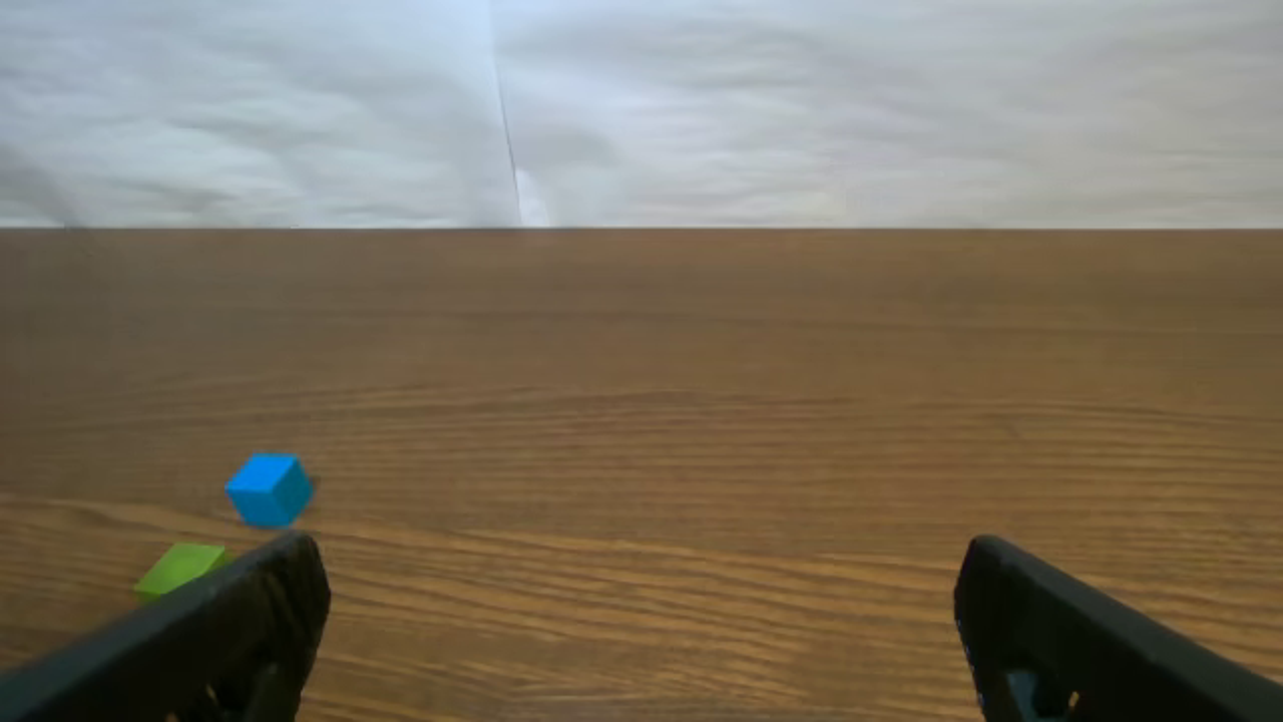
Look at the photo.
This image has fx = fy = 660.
Operator: To get the blue cube near [269, 488] out of the picture by the shortest sideways route, do I slide it right or left?
Robot: Left
Operator: I want a half-size crop that includes the smaller green cube near [189, 560]. Which half do I discard, left or right?
Robot: Right
Operator: To tow the blue cube near [269, 488] further from the centre of the photo, which side of it should the rope be tied to, left or right?
Robot: Left
